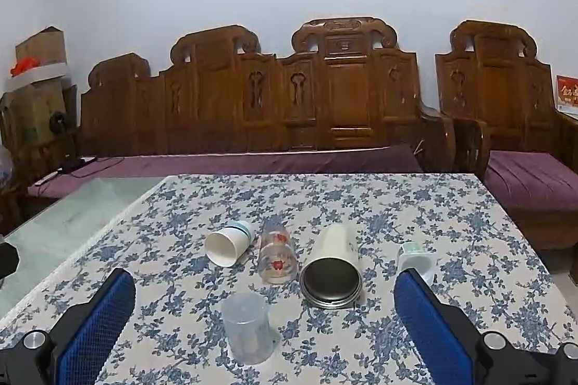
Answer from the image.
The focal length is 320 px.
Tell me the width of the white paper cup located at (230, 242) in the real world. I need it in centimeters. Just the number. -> 6.1
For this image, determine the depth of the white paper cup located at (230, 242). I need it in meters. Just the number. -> 0.561
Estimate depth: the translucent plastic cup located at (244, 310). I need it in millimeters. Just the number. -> 359
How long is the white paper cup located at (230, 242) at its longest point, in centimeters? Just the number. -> 10.1
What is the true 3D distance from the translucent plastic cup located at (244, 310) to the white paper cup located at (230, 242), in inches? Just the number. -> 8.3
